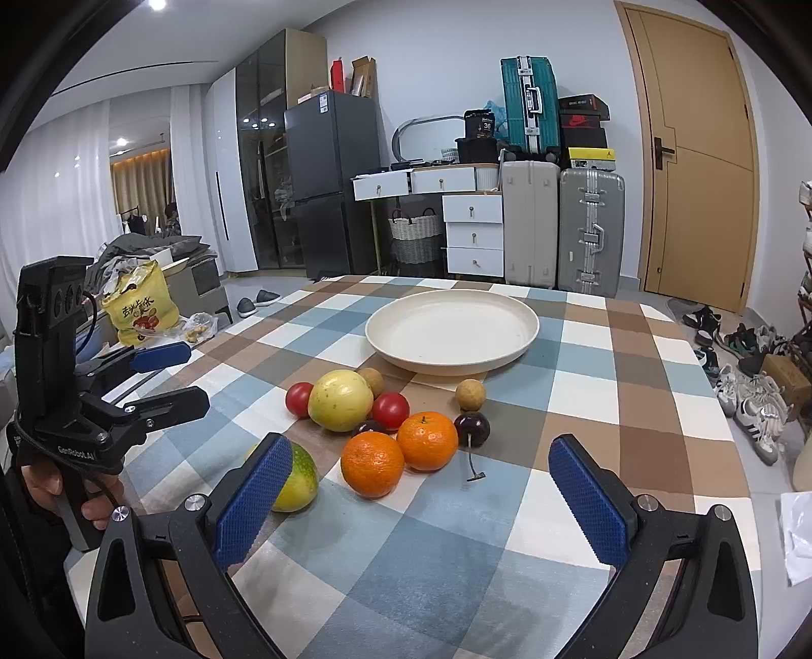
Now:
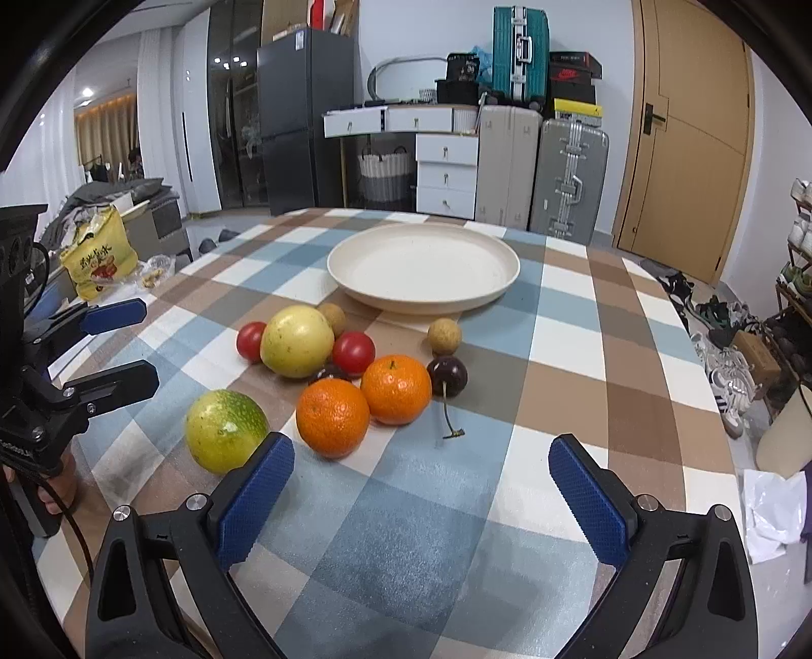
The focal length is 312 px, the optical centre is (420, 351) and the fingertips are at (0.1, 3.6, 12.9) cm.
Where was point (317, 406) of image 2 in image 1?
[360, 453]
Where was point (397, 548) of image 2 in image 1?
[425, 573]
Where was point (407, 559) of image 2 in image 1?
[433, 581]
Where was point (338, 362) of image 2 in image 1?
[377, 418]
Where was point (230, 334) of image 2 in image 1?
[278, 392]
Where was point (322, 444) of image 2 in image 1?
[363, 485]
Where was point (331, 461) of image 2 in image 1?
[370, 500]
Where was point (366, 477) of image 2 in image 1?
[400, 514]
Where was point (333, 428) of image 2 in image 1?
[373, 471]
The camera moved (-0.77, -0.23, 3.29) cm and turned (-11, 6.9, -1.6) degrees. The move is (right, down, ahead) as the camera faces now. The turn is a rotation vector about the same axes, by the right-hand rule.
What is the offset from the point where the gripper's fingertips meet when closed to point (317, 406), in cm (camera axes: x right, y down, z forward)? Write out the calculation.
In image 1: (360, 453)
Lens distortion: too large to triangulate
Depth ≈ 15.6 cm
Right of the camera ≈ -5.4 cm
Down from the camera ≈ 2.9 cm
From the fingertips = (right, down, depth) - fingertips = (-5.4, 2.9, 15.6) - (0.1, 3.6, 12.9) = (-5.5, -0.7, 2.7) cm
Would the fingertips close on that exact spot? no
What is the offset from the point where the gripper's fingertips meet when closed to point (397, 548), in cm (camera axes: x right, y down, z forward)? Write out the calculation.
In image 1: (425, 573)
Lens distortion: too large to triangulate
Depth ≈ 13.4 cm
Right of the camera ≈ -1.2 cm
Down from the camera ≈ 9.9 cm
From the fingertips = (right, down, depth) - fingertips = (-1.2, 9.9, 13.4) - (0.1, 3.6, 12.9) = (-1.3, 6.3, 0.5) cm
Would the fingertips close on that exact spot? no
